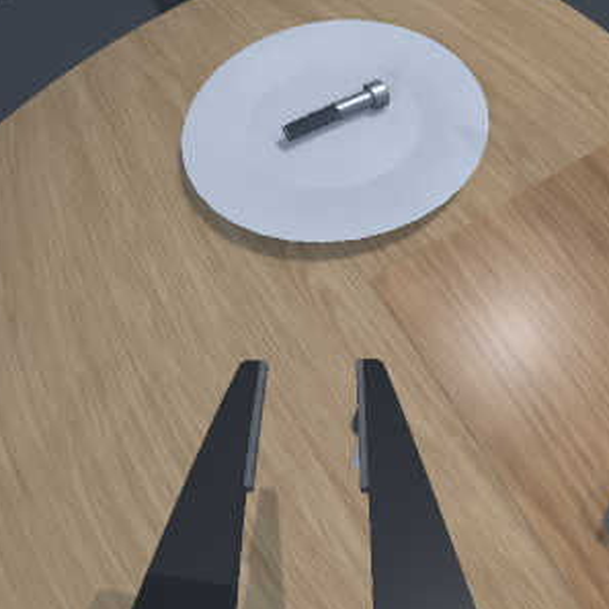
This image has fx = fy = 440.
If you stretched a string from point (366, 146) straight to the plate @ (347, 154), how long would it be?
=> 17 millimeters
Could you check if the bolt @ (339, 111) is closer to the camera than 620 millimeters?
=> yep
The plate @ (347, 154) closer than 780 millimeters to the lens?
=> yep
Camera distance of point (165, 306)?
=> 323 millimeters
How far away from the viewer does point (56, 474) sit?
=> 292 millimeters
